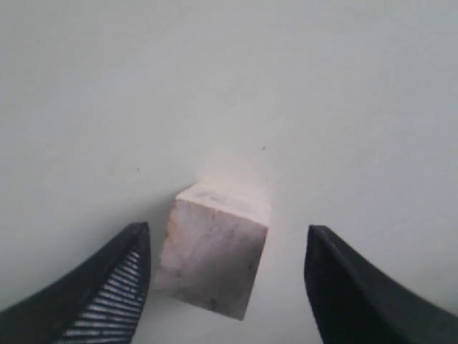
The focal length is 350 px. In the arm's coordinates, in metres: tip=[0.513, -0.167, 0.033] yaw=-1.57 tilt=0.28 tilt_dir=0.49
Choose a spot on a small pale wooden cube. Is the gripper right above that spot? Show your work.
Small pale wooden cube: pixel (217, 229)
Going straight down, the gripper lands at: (235, 240)
Gap right in the image: about -0.007 m
Gap up in the image: about 0.003 m
Image right, in the arm's axes = (cos(yaw), sin(yaw)) = (cos(-1.57), sin(-1.57)) = (0.001, -1.000)
Image up, in the arm's axes = (-sin(yaw), cos(yaw)) = (1.000, 0.001)
Move = gap right * image right + gap up * image up = -0.007 * (0.001, -1.000) + 0.003 * (1.000, 0.001) = (0.003, 0.007) m
Goal = tip + move = (0.513, -0.167) + (0.003, 0.007) = (0.516, -0.160) m
Length of the move = sqrt(0.003^2 + 0.007^2) = 0.008 m
Lined up (within 0.02 m)? 0.008 < 0.02, so yes
